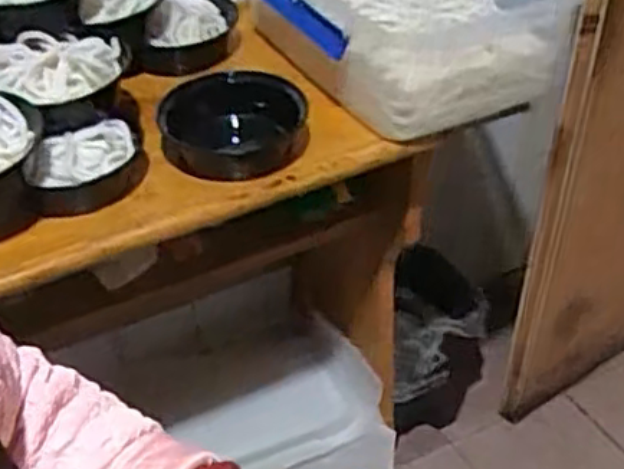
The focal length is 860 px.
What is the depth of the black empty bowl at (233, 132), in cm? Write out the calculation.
Edges: (157, 126), (308, 126)
True span ≈ 17.2 cm
Span in pixels = 308 - 157 = 151 px
Distance = focal length × true span / span in pixels = 860 × 17.2 / 151 = 98.0 cm
